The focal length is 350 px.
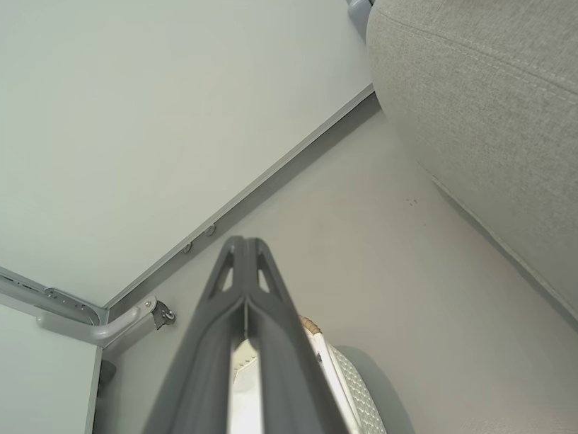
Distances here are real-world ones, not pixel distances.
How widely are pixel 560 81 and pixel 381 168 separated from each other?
0.527 metres

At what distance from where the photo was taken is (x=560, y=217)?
25.0 centimetres

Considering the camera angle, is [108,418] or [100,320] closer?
[108,418]

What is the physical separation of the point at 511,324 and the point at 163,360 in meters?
0.730

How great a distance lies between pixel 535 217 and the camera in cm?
27.7

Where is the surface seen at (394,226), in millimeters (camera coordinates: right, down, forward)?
(187, 17, 659)

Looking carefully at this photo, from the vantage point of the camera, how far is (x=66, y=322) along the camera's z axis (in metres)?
0.818

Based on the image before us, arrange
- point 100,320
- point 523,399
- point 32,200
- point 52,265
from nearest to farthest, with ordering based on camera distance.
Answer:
1. point 523,399
2. point 32,200
3. point 52,265
4. point 100,320

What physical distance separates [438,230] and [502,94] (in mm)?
369

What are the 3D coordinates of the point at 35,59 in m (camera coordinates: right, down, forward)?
(-0.455, -0.289, 0.579)

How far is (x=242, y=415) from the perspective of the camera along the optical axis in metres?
0.512

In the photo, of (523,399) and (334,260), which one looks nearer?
(523,399)

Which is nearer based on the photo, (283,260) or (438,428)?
(438,428)

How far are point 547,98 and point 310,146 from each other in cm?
72.2

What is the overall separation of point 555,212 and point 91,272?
3.261 feet

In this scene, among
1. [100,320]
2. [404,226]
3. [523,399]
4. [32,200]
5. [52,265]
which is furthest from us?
[100,320]

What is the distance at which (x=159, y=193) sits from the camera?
81.4 centimetres

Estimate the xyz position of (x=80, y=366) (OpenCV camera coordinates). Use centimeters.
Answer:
(-53.6, 38.5, 79.7)

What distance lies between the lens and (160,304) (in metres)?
0.886

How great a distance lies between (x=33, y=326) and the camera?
0.755 metres

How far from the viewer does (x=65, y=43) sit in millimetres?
583

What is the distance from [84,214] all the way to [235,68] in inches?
19.50

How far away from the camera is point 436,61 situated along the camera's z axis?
325 mm
